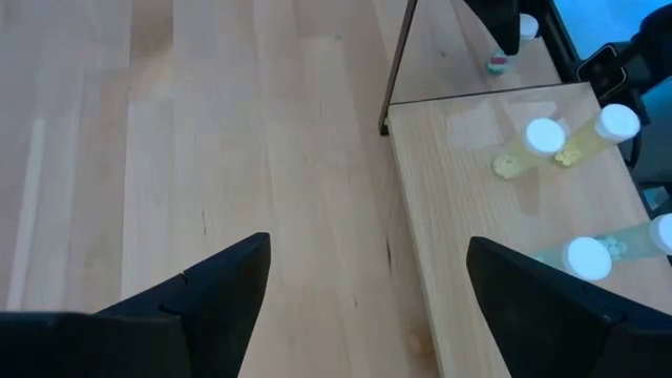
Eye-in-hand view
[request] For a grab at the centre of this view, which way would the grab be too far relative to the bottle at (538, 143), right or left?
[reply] left
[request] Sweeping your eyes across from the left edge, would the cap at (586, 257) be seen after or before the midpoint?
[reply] after
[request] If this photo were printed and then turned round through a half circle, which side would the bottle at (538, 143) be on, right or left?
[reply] left
